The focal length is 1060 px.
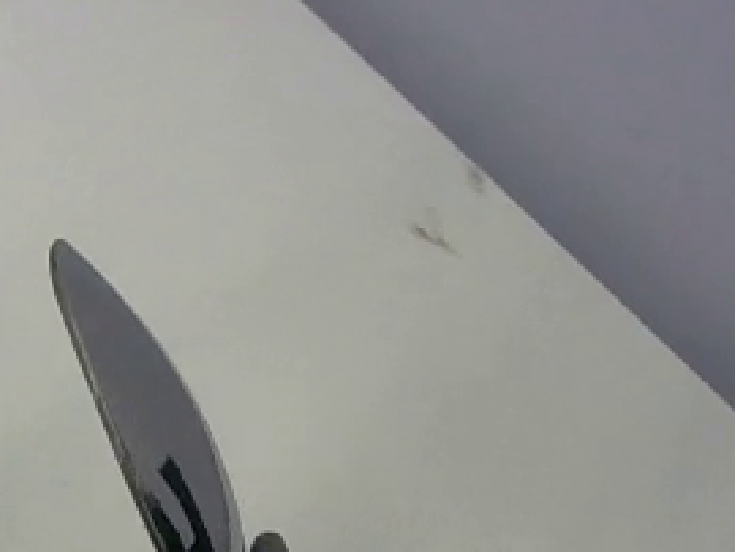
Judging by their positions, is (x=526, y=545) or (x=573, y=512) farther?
(x=573, y=512)

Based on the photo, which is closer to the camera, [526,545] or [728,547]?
[526,545]

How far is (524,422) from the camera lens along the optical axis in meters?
0.563

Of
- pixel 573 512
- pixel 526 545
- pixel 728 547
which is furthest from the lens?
pixel 728 547

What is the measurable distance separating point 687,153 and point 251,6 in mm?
288

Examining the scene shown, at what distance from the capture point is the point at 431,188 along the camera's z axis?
2.172 ft

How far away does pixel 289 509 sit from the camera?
440mm

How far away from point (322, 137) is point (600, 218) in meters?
0.210

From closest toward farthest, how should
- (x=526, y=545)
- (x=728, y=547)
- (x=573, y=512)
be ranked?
(x=526, y=545)
(x=573, y=512)
(x=728, y=547)

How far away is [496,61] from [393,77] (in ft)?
0.234

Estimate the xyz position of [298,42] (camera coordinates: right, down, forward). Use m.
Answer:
(-0.045, -0.144, 0.692)

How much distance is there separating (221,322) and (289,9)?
292 millimetres

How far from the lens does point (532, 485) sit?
534 mm

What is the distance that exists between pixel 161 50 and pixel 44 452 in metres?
0.288

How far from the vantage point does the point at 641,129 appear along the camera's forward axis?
27.80 inches

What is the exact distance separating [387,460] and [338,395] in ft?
0.128

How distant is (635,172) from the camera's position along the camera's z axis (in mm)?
716

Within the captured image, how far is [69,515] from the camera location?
1.258 feet

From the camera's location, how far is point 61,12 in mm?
584

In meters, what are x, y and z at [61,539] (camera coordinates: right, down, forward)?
(-0.113, 0.096, 0.374)

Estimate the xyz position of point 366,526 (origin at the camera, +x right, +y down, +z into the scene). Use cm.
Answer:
(-0.1, 11.0, 45.7)

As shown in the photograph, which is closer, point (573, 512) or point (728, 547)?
point (573, 512)

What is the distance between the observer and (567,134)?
0.728 meters
